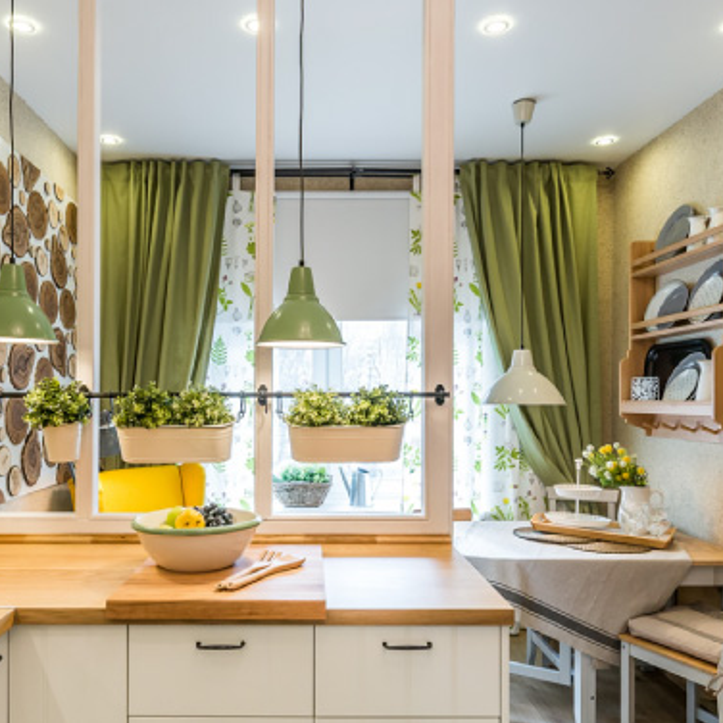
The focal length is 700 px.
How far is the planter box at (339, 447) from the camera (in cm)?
195.6
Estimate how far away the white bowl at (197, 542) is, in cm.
176.0
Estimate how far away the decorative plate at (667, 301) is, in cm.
338.3
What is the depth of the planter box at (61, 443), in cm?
199.1
